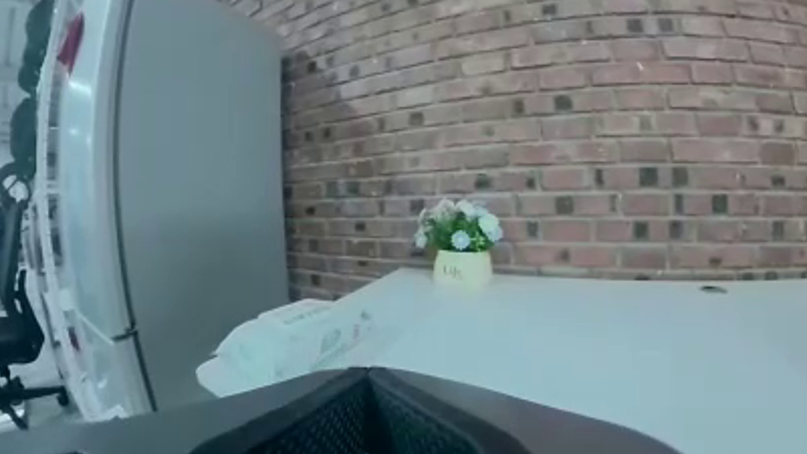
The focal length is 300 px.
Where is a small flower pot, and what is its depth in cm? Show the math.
Location: (454, 269)
Edges: (434, 268), (491, 271)
Span in the image = sqrt((491 - 434)**2 + (271 - 268)**2) = 57 px
Actual span ~ 11.6 cm
Depth = focal length * actual span / span in the image = 300 * 11.6 / 57 = 61.1 cm
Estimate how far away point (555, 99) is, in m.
0.603
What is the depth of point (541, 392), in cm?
25.8
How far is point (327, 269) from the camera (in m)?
0.918
